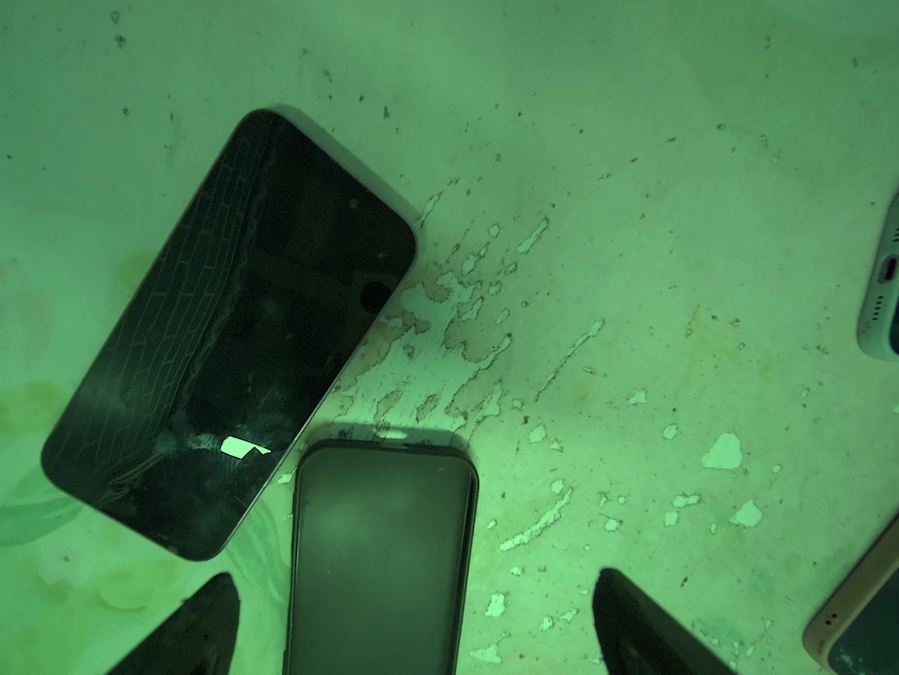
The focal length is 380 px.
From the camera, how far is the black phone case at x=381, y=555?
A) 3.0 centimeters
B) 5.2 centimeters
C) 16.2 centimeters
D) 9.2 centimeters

C)

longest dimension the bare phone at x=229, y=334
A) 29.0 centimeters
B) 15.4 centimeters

B)

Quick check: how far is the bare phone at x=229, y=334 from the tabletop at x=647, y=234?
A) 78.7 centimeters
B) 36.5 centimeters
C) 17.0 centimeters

C)

